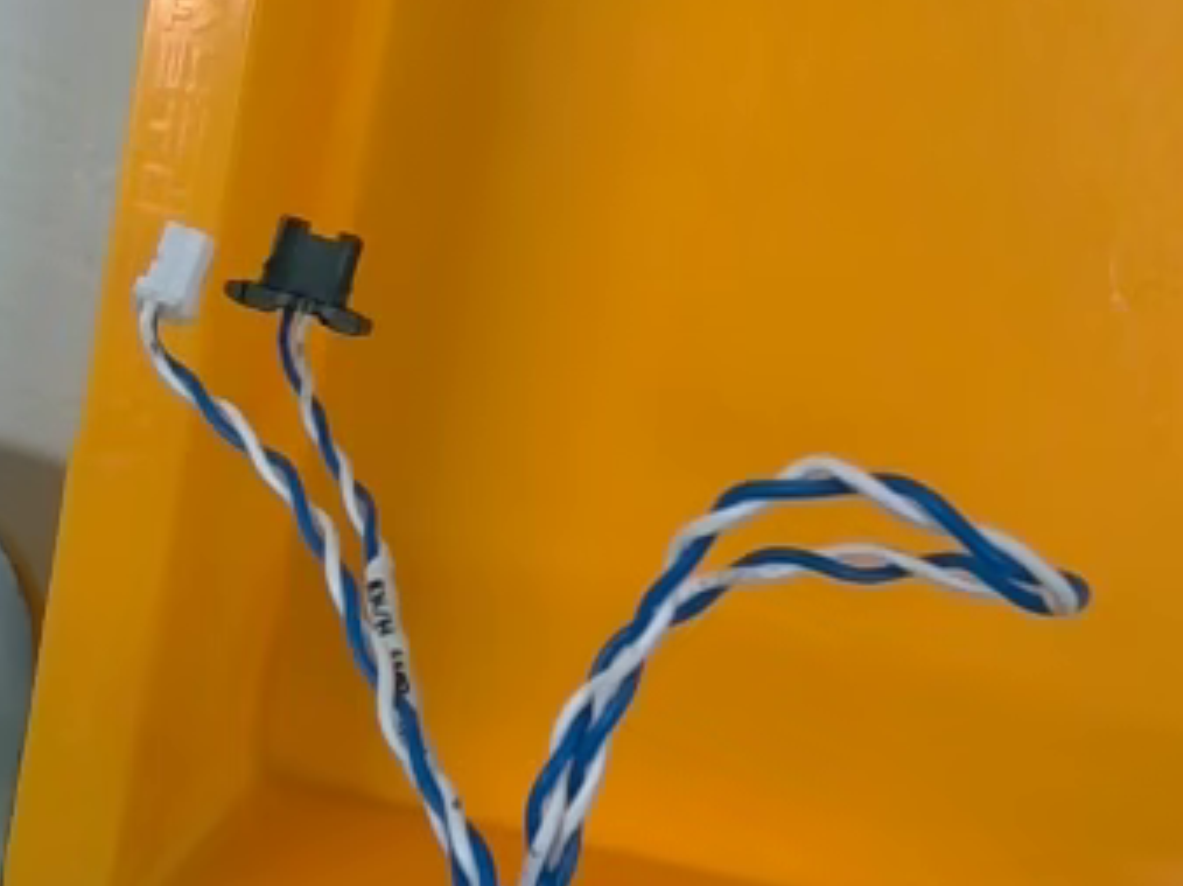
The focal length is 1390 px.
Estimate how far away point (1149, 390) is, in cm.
24.7
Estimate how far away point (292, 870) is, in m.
0.245
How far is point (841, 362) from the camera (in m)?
0.250
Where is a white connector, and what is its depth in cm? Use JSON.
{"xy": [176, 274], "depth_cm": 18.5}
